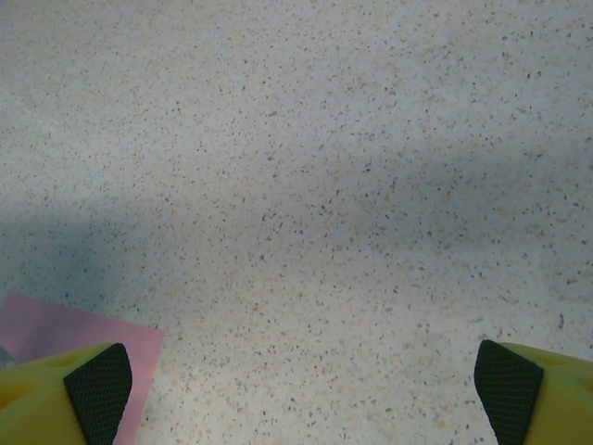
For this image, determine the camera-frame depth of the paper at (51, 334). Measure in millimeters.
About 312 mm.
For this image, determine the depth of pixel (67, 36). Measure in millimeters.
About 464 mm.
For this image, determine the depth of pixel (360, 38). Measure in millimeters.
About 314 mm.
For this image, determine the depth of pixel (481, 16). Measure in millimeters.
About 285 mm.
